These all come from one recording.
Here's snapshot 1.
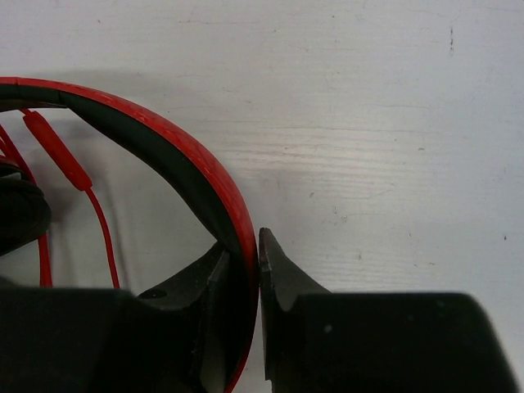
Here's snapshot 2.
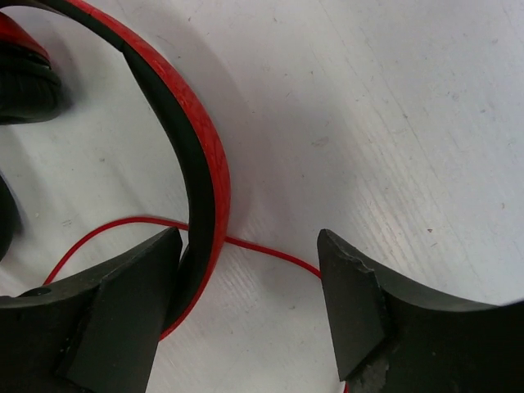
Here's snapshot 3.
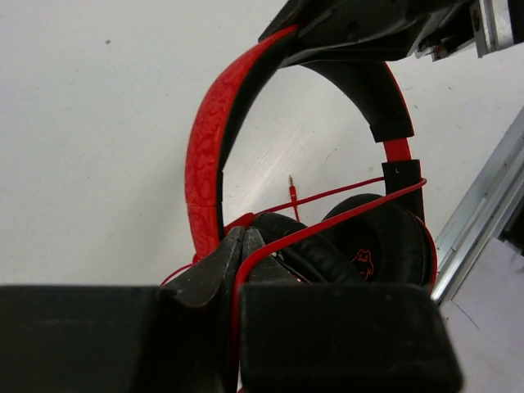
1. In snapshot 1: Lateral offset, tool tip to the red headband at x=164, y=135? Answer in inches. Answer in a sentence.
Compared with the fingertips, the red headband at x=164, y=135 sits off to the side by 1.0 inches to the left.
